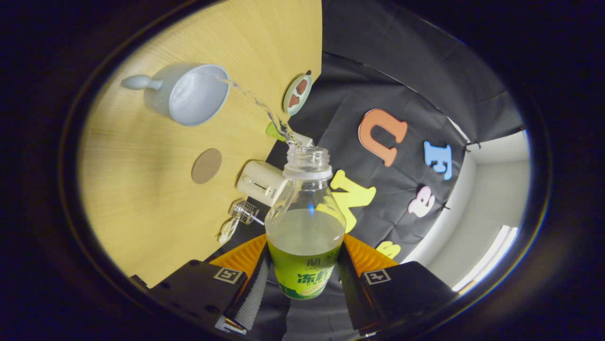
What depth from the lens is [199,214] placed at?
0.426m

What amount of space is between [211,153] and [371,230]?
995mm

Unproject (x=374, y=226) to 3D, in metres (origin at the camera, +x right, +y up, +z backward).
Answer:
(0.441, -0.397, -0.874)

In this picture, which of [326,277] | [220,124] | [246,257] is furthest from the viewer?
[220,124]

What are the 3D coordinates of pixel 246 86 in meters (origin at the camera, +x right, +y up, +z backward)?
(-0.162, 0.270, -0.322)

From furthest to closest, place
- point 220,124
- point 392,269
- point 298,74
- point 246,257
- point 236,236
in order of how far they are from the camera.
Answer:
point 236,236 > point 298,74 > point 220,124 > point 246,257 > point 392,269

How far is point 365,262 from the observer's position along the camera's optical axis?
8.0cm

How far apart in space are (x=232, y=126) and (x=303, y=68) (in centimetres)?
43.3

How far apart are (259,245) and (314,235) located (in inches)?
2.08

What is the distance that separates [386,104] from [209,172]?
954 millimetres

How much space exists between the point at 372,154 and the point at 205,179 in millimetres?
796

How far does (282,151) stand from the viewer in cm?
76.7

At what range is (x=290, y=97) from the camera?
1.778 ft

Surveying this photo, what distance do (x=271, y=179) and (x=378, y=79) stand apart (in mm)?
891

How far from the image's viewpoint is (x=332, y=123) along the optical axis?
0.751m

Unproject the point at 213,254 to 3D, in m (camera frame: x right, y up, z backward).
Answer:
(-0.682, -0.676, -0.794)

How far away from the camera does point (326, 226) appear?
9.3 cm

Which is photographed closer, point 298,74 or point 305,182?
point 305,182

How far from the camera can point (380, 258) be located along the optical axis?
0.268ft

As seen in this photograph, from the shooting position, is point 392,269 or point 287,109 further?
point 287,109

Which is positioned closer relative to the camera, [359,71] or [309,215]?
[309,215]

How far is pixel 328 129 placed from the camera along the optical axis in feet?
2.487

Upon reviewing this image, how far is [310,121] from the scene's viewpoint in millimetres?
752
